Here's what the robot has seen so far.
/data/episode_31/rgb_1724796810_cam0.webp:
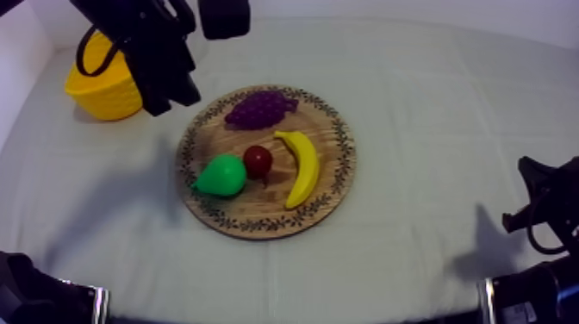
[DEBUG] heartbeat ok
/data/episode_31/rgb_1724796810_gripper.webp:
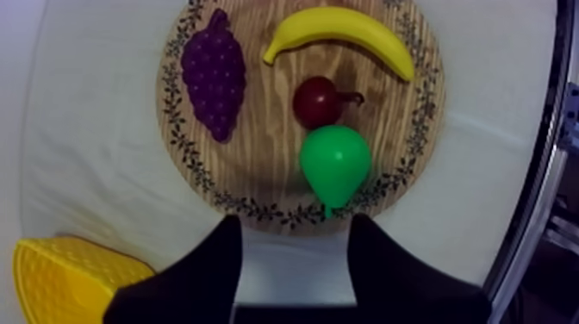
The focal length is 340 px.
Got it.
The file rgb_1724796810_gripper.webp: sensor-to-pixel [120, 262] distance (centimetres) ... 38.5
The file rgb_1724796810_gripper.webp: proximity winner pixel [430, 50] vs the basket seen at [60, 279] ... pixel [430, 50]
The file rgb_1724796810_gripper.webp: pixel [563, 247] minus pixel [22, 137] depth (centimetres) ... -9.2
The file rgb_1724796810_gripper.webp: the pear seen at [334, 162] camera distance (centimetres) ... 31.2
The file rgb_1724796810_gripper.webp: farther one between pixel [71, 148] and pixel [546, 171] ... pixel [71, 148]
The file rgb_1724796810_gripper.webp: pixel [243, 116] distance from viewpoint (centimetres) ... 37.7
